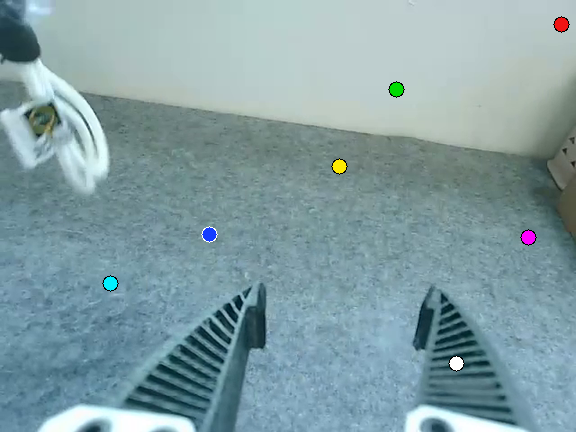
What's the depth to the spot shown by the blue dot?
380 millimeters
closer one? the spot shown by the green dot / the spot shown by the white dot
the spot shown by the white dot
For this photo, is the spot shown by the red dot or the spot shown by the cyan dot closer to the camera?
the spot shown by the cyan dot
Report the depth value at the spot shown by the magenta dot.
436 millimeters
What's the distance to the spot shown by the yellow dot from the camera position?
483 millimeters
